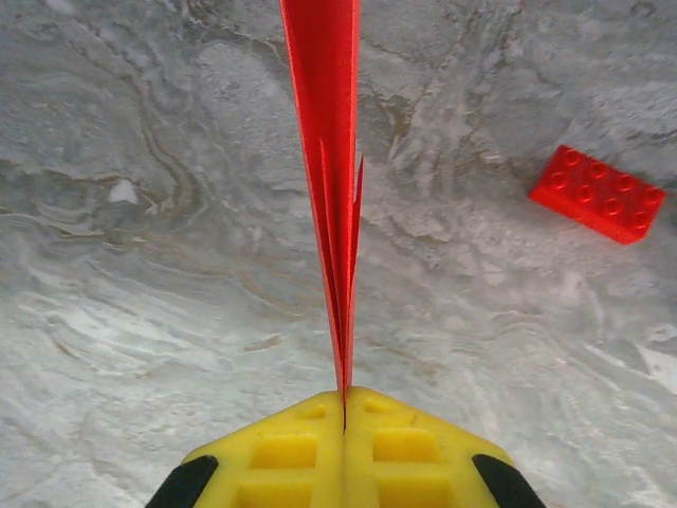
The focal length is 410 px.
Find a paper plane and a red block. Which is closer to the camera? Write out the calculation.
Paper plane: at (328, 127), depth ≈ 8.7 cm
Red block: at (598, 194), depth ≈ 23.4 cm
Comparison: 8.7 < 23.4
Closer to the camera: paper plane
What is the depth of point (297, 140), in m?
0.28
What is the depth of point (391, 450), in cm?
7.2
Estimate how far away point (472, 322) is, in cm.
25.0
